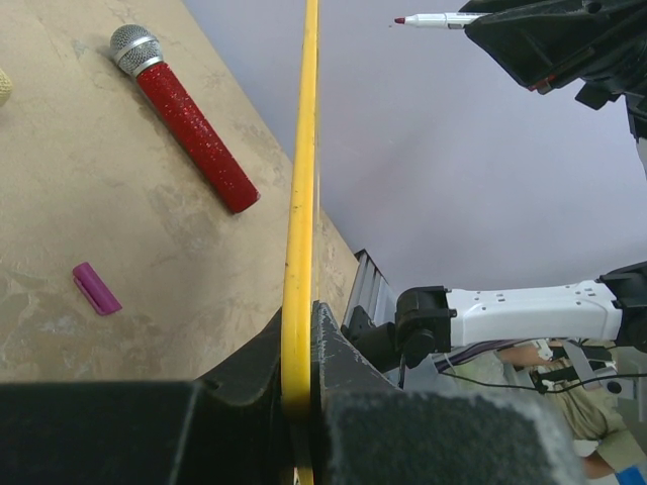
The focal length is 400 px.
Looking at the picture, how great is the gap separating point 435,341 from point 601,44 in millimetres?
350

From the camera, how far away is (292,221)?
0.320 feet

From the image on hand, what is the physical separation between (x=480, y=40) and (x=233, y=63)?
543 millimetres

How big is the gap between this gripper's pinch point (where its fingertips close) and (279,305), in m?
0.338

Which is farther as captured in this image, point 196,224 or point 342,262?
point 342,262

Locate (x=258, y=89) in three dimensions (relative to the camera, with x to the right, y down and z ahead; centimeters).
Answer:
(-13.1, -28.5, 71.6)

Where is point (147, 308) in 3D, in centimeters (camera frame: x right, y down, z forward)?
(-14.7, 5.1, 31.6)

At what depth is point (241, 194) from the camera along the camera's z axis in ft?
1.533

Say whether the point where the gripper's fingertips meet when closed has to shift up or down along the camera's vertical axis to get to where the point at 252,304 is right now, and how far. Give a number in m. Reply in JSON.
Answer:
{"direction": "down", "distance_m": 0.040}

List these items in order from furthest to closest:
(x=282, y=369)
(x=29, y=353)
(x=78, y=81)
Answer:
(x=78, y=81), (x=29, y=353), (x=282, y=369)

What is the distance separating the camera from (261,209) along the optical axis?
553 mm

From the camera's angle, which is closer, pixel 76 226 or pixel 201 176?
pixel 76 226

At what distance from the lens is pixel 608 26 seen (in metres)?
0.269

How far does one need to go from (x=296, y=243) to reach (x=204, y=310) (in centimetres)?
30.3

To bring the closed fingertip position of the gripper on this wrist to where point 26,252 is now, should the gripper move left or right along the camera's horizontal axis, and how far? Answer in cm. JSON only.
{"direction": "left", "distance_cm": 19.2}

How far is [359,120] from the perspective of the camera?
0.716m

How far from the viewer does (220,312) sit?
1.268 feet

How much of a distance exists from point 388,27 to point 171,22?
34.3cm

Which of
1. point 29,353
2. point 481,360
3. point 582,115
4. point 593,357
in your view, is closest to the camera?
point 29,353

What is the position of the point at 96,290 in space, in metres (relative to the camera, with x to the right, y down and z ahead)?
(-0.166, 0.032, 0.277)

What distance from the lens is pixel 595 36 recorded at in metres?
0.274

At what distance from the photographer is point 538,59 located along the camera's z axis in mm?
293

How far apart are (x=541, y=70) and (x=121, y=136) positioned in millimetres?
377

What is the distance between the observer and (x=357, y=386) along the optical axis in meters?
0.074

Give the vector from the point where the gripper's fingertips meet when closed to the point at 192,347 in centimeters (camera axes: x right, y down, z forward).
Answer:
(-11.0, 6.3, 18.9)

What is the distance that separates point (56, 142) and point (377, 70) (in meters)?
0.521

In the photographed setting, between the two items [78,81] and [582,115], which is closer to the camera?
[78,81]
